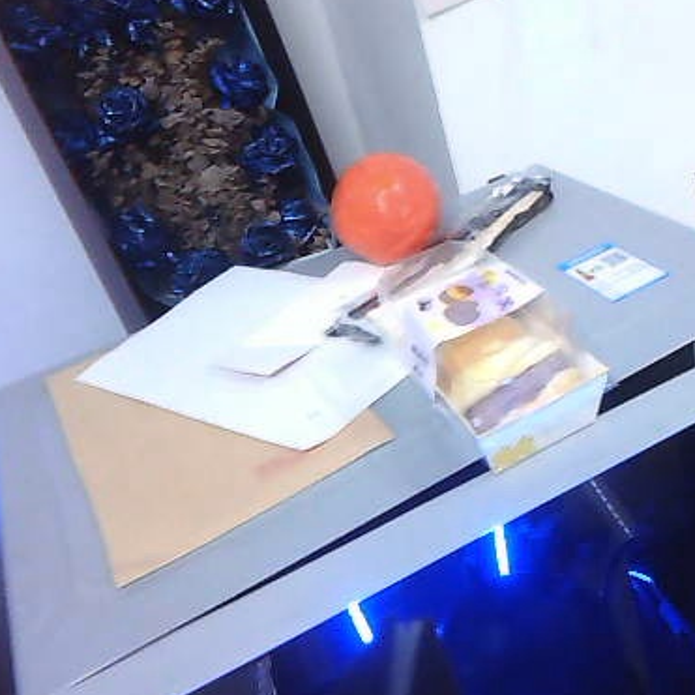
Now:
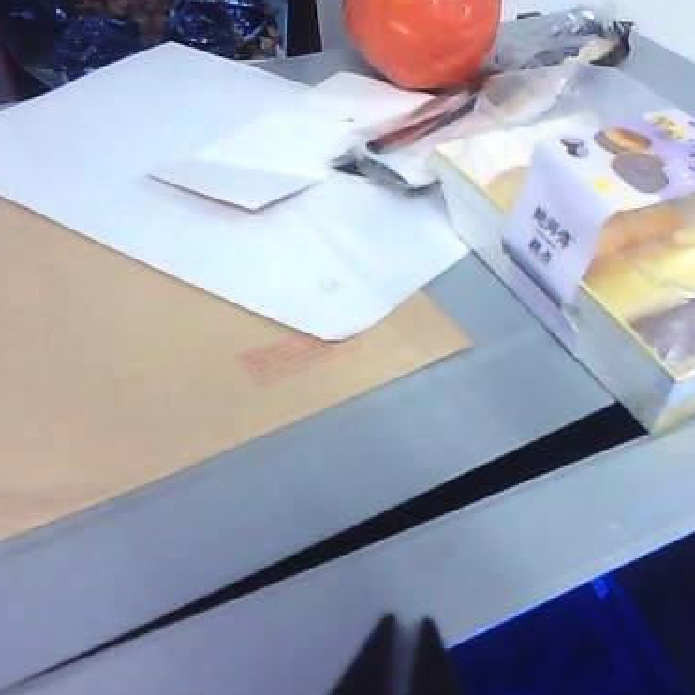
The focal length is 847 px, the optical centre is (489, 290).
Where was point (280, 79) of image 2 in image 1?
[302, 278]
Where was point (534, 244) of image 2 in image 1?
[415, 367]
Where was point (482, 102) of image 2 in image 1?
[431, 265]
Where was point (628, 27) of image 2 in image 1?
[547, 180]
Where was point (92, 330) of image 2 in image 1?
[173, 467]
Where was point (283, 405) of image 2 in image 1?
[275, 493]
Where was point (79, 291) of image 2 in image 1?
[167, 445]
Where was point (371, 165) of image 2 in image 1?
[349, 328]
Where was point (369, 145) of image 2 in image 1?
[350, 314]
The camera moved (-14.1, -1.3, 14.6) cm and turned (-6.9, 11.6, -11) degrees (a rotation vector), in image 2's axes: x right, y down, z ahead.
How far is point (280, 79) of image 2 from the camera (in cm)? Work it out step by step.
In image 1: (302, 278)
Lens distortion: small
With the camera's turn undone = (302, 278) rotated by (6.9, -11.6, 11) degrees = (125, 115)
Parallax in x = 125 - 280 = -155 px
Pixels from centre = 125 - 489 = -364 px
Depth = (focal length * move right - pixels from centre * move ahead) / parallax = (847 * (-14.1) - (-364) * 14.6) / (-155) = (-11942.7 - (-5314.4)) / (-155) = -6628.3 / (-155) = 42.8 cm
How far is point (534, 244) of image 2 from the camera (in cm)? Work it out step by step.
In image 1: (415, 367)
Lens distortion: small
With the camera's turn undone = (415, 367) rotated by (6.9, -11.6, 11) degrees = (234, 233)
Parallax in x = 234 - 534 = -300 px
Pixels from centre = 234 - 489 = -255 px
Depth = (focal length * move right - pixels from centre * move ahead) / parallax = (847 * (-14.1) - (-255) * 14.6) / (-300) = (-11942.7 - (-3723)) / (-300) = -8219.7 / (-300) = 27.4 cm
